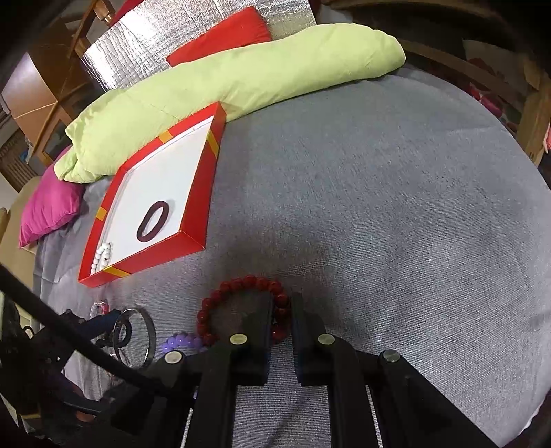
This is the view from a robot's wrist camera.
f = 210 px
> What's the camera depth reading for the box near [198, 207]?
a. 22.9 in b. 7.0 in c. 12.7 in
b
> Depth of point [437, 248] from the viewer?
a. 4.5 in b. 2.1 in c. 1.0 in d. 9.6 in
a
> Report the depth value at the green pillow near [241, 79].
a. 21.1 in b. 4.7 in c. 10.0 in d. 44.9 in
c
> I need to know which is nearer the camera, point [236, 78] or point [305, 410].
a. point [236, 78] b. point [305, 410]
b
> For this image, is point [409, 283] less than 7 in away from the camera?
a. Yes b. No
a
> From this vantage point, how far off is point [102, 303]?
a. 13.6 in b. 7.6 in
b
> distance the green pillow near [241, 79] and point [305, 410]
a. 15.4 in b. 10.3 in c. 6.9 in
a
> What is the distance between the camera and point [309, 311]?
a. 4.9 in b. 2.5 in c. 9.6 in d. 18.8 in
a
